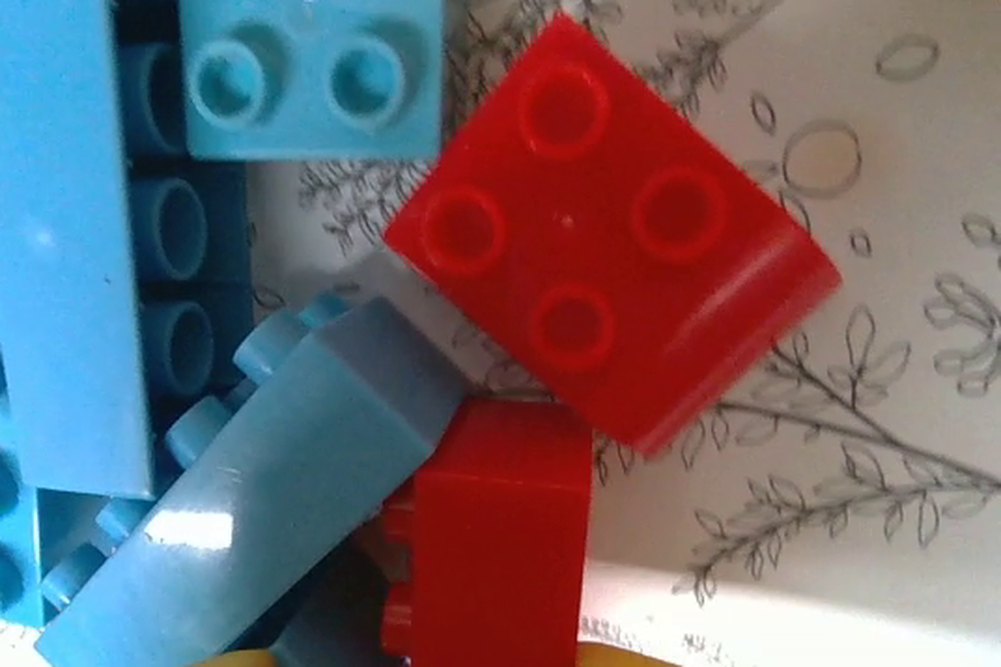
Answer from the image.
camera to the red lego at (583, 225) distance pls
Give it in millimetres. 81 mm
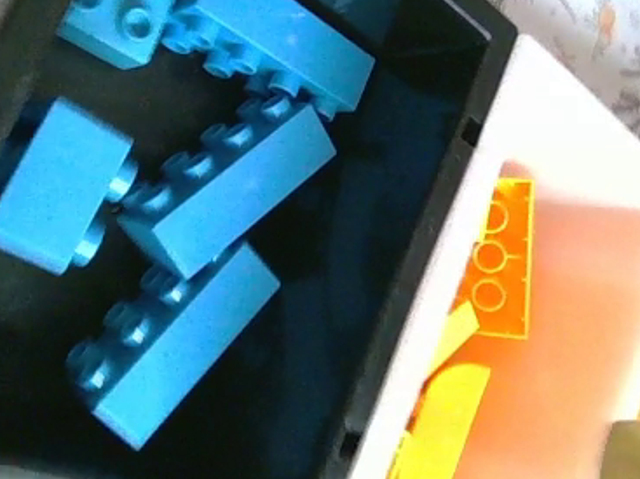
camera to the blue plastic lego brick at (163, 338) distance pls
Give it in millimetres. 191 mm
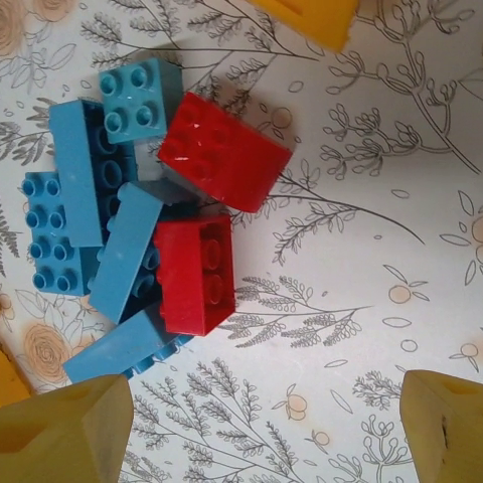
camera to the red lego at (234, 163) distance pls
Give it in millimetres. 159 mm
